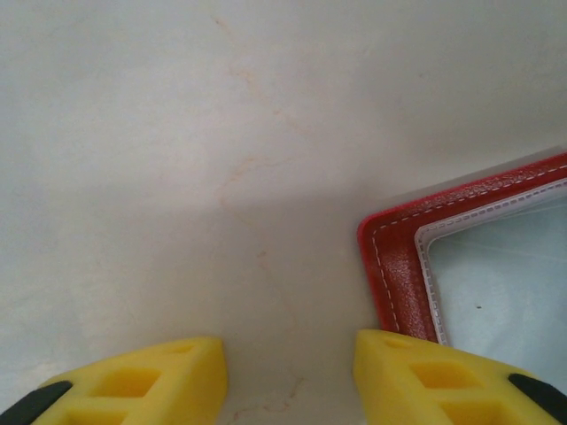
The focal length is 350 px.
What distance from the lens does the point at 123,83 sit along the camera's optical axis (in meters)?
0.074

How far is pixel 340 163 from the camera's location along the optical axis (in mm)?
79

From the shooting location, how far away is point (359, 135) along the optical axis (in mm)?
78

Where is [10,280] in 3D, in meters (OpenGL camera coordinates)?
(-0.063, -0.016, -0.079)

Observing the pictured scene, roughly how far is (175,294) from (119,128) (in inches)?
1.55

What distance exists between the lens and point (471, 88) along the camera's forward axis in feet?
0.254

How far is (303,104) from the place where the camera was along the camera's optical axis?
0.250 ft

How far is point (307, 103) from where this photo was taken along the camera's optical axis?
7.6 centimetres

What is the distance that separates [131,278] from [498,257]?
8.3 centimetres

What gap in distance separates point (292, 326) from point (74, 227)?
2.17 inches

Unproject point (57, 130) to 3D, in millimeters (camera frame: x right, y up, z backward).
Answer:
(-49, 18, -75)

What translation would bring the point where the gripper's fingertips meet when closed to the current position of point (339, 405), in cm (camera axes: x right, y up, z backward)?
(1.3, -1.4, 0.6)

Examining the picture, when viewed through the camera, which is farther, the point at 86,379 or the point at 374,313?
the point at 374,313

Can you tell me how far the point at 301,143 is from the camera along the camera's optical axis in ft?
0.254

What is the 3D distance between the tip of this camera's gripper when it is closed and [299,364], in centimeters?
0.9

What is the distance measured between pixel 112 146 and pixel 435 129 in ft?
0.236

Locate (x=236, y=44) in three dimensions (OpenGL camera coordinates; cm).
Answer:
(-1.0, 3.6, -7.4)

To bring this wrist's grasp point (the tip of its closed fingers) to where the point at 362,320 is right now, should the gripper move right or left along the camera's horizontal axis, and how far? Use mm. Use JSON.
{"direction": "right", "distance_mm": 18}

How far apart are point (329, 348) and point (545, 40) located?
0.086 m

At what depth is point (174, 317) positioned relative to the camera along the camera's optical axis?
0.082 metres

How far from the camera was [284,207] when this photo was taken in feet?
0.261

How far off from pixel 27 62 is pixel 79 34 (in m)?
0.013
